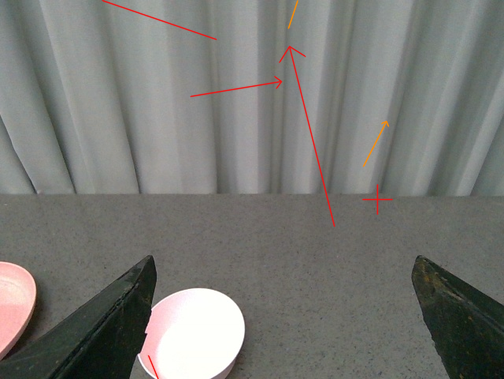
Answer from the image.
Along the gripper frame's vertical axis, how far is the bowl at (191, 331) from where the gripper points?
According to the wrist camera, the bowl at (191, 331) sits relative to the claw's center line at 28.8 centimetres down.

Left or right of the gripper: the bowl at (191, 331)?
Relative to the gripper, the bowl at (191, 331) is on the left.

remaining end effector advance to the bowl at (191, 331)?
For the fingertips to be even with the bowl at (191, 331), the arm must advance 18.4 centimetres.

